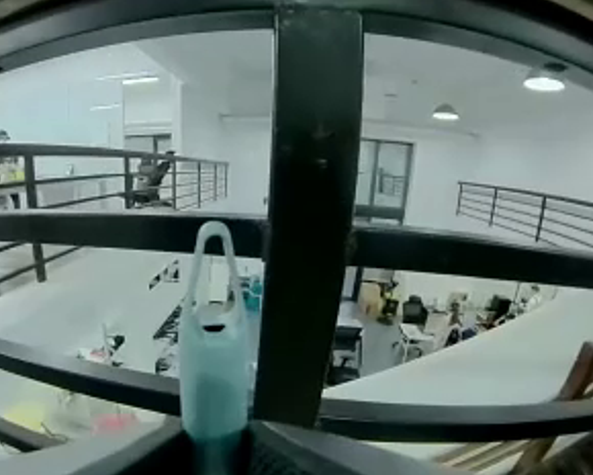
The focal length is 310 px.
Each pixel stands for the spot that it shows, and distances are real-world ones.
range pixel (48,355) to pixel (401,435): 40.5 cm
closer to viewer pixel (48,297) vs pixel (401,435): Pixel (401,435)
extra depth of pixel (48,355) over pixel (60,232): 5.1 cm
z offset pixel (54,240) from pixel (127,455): 15.7 cm
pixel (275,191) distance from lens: 21.9 cm
